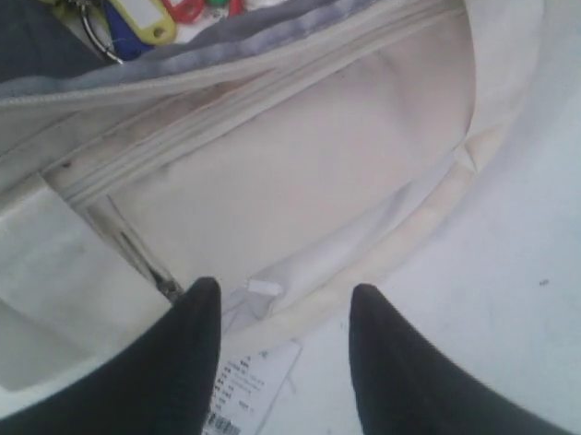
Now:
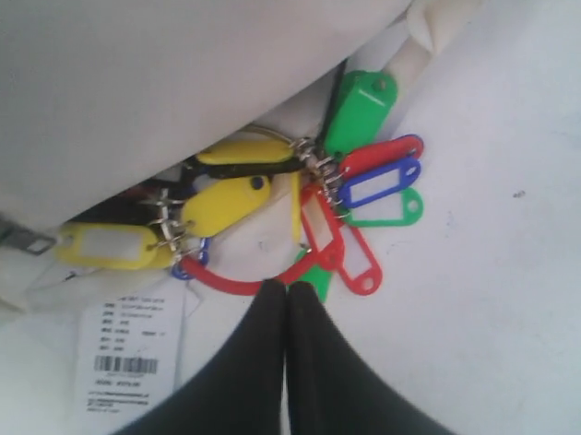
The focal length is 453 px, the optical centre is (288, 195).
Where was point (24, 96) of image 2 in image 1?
[214, 231]
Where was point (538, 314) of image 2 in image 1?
[570, 379]
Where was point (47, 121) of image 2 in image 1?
[221, 244]
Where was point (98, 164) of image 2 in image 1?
[240, 268]
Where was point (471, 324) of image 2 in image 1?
[515, 389]
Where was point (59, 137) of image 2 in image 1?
[225, 253]
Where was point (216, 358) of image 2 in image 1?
on the gripper
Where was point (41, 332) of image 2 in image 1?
hidden
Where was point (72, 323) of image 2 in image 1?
hidden
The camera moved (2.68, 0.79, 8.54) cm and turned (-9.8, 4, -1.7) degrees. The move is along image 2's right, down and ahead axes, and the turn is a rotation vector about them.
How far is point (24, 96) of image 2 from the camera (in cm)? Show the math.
Match in image 1: (214, 231)
Lens distortion: small
Without the rotation = (214, 231) rotated by (9.8, -4, 1.7) degrees = (181, 151)
Disparity in x = 181 − 24 = 157 px
Pixels from centre = 181 − 288 = -107 px
Depth = (focal length × move right − pixels from centre × move ahead) / disparity = (453 × 2.68 − (-107) × 8.54) / 157 = (1214.04 − (-913.78)) / 157 = 2127.82 / 157 = 13.6 cm
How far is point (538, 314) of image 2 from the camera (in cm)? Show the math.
Match in image 1: (570, 379)
Lens distortion: small
Without the rotation = (570, 379) rotated by (9.8, -4, 1.7) degrees = (511, 296)
Disparity in x = 511 − 538 = -27 px
Pixels from centre = 511 − 288 = 223 px
Depth = (focal length × move right − pixels from centre × move ahead) / disparity = (453 × 2.68 − 223 × 8.54) / (-27) = (1214.04 − 1904.42) / (-27) = -690.38 / (-27) = 25.6 cm
